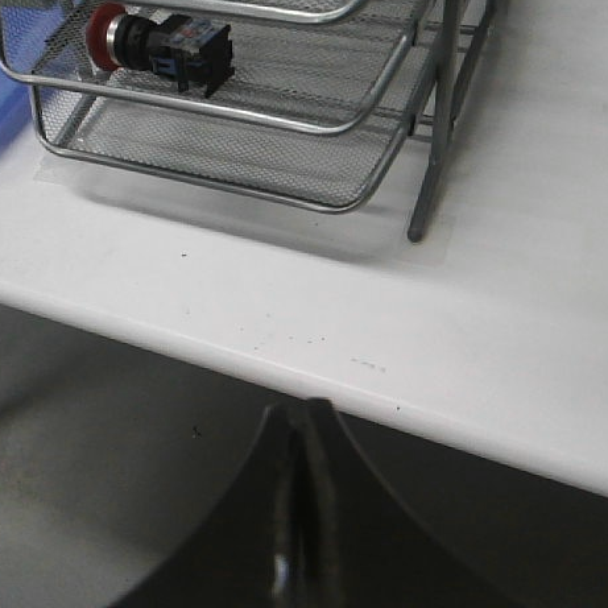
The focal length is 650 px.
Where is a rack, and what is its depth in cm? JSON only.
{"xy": [292, 123], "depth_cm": 33.6}
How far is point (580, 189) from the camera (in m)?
0.415
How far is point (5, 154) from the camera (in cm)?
50.7
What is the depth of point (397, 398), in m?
0.353
